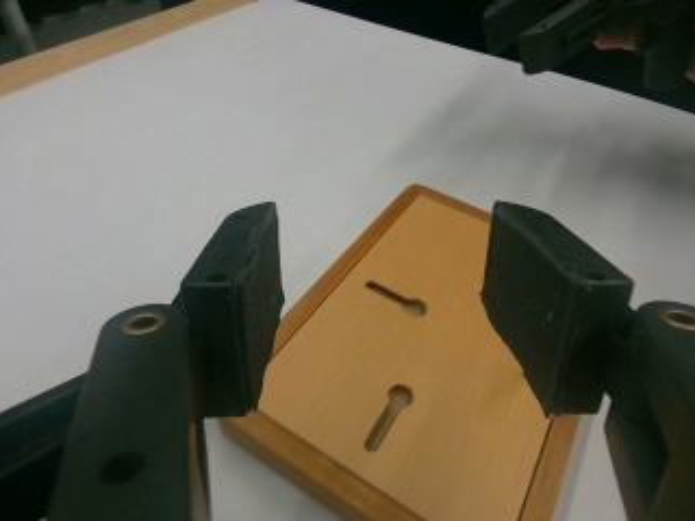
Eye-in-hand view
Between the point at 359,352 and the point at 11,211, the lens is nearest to the point at 359,352.
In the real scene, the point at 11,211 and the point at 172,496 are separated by 29cm, point to point.
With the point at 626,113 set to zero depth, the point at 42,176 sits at -11cm.
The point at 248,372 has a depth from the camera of 8cm.
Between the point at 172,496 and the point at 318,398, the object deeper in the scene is the point at 318,398.
